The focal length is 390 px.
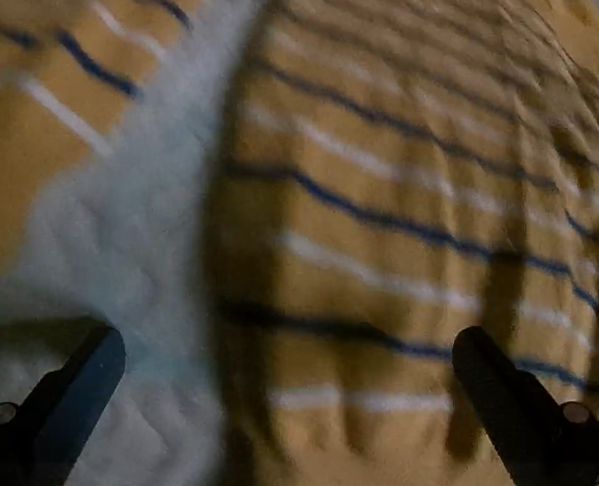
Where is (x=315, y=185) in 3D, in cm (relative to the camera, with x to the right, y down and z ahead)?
(0.5, -1.7, 11.2)

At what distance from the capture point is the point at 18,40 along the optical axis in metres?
0.093

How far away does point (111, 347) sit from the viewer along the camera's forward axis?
92mm

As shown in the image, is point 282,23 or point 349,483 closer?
point 349,483

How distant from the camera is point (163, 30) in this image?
0.114m

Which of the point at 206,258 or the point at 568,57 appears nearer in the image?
the point at 206,258

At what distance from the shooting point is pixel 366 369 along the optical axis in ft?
0.346

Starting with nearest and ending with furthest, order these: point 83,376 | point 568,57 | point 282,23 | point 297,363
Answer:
1. point 83,376
2. point 297,363
3. point 282,23
4. point 568,57

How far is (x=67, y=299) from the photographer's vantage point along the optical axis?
9.2 cm

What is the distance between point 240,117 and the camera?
0.112m

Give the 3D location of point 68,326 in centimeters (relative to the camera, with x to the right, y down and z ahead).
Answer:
(-6.4, 2.5, 9.3)

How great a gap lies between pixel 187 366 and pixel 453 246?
0.290 ft

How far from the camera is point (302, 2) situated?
0.472 feet

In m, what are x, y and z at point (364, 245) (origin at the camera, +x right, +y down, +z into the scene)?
(0.019, 0.001, 0.112)

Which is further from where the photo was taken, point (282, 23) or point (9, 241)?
point (282, 23)

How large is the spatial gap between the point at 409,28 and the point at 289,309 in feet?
0.463

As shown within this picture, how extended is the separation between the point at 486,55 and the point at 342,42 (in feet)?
0.291

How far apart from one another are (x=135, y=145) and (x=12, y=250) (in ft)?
0.158

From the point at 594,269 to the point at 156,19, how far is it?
20.7 centimetres

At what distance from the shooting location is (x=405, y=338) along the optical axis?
110 millimetres

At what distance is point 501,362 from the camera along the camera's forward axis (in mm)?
84

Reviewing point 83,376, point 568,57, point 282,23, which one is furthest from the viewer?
point 568,57

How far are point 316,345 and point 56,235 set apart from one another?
7.8 centimetres
